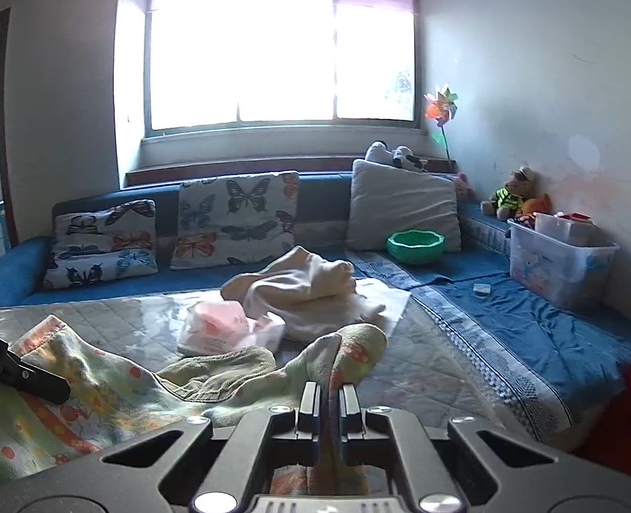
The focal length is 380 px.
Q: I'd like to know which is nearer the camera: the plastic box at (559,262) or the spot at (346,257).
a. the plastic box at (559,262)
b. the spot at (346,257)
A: a
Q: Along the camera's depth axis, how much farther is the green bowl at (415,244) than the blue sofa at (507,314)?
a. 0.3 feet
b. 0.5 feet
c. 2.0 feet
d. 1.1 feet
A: c
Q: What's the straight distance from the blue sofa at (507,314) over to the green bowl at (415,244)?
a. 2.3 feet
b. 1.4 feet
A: a
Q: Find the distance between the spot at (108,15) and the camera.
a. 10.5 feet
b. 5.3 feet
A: b
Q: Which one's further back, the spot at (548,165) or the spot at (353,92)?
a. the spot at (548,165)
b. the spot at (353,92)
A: b
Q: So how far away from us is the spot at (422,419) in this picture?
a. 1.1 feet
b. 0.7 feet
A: a
